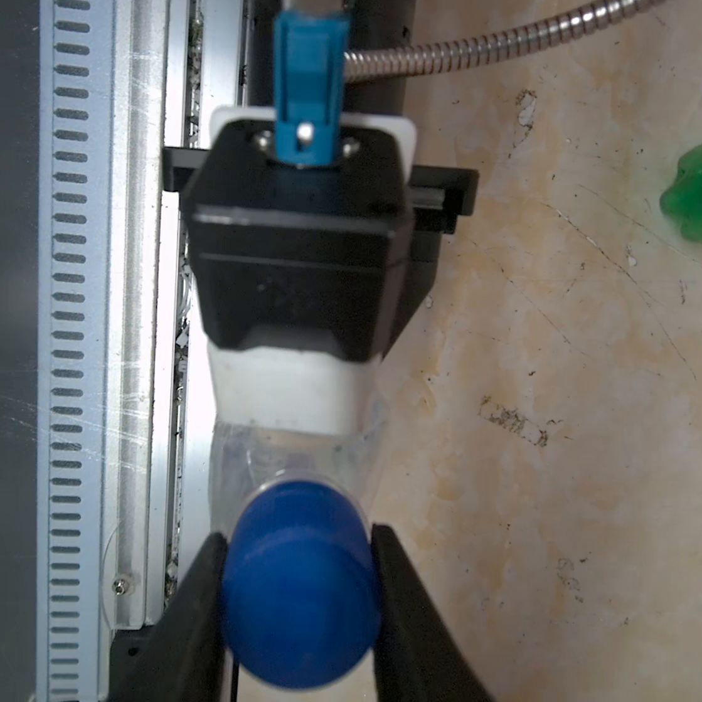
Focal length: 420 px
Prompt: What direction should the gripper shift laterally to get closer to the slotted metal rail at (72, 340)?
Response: left

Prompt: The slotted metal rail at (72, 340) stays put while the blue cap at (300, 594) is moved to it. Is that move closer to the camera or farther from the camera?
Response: farther

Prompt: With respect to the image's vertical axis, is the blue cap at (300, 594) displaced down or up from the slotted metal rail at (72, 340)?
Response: down

